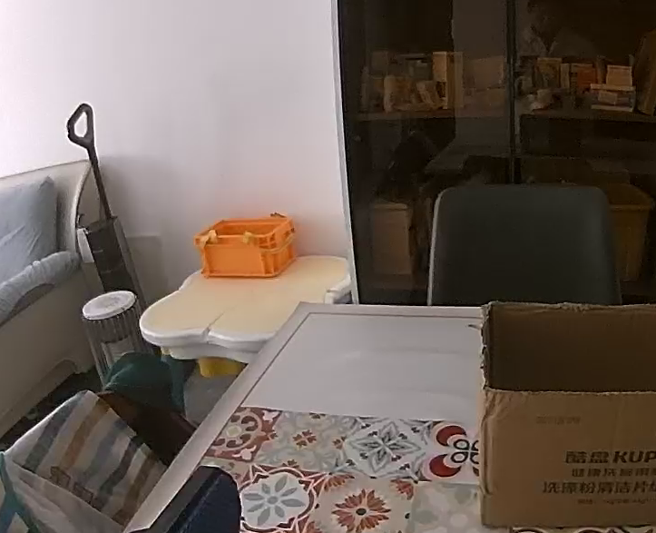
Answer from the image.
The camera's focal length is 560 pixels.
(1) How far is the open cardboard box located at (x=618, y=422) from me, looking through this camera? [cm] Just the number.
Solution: 35.0
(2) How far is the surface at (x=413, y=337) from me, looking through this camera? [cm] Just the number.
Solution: 78.3
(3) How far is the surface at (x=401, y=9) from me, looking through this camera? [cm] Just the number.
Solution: 127.6
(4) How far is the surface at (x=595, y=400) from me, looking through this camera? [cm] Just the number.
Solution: 34.9
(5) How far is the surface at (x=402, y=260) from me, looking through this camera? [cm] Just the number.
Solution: 152.3
